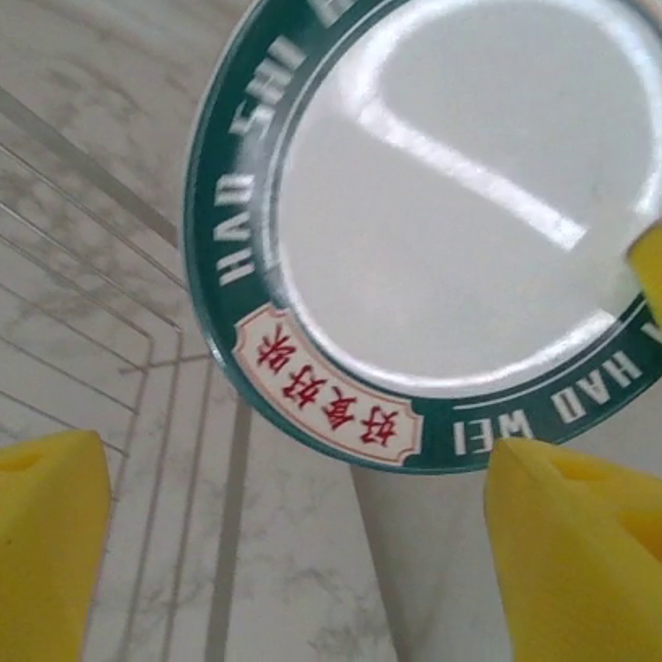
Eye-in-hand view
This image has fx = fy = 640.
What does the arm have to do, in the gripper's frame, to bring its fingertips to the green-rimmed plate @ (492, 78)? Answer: Right: 52 millimeters, up: 32 millimeters and forward: 111 millimeters
